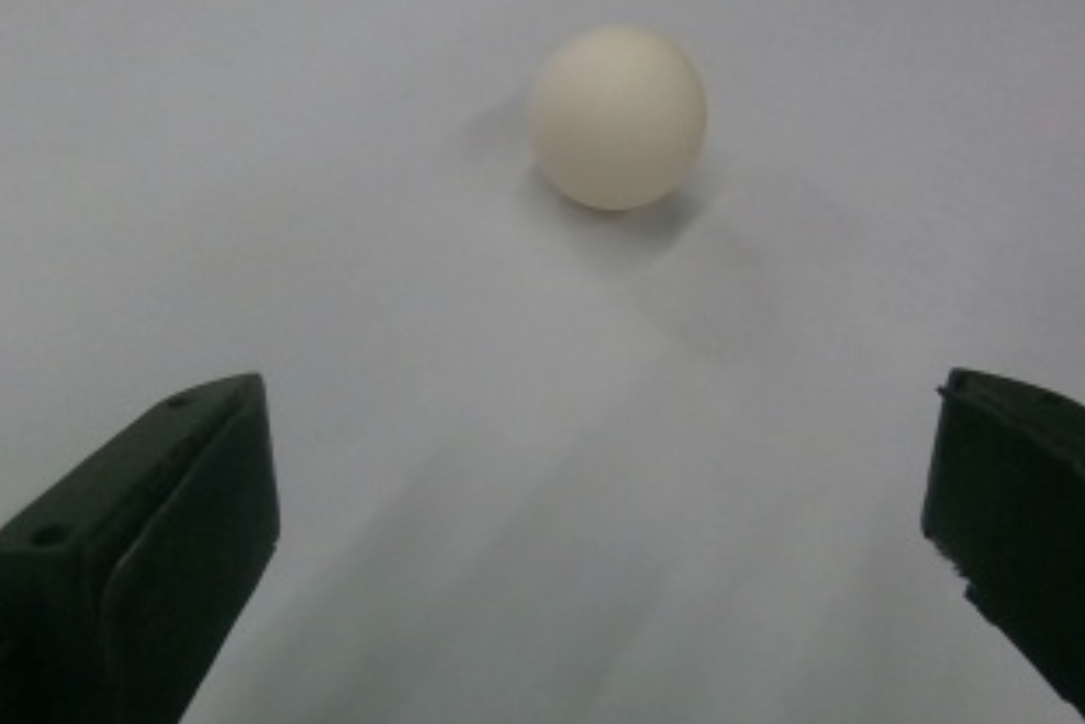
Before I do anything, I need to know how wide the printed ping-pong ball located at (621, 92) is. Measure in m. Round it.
0.04 m
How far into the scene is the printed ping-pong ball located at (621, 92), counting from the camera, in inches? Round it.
6 in
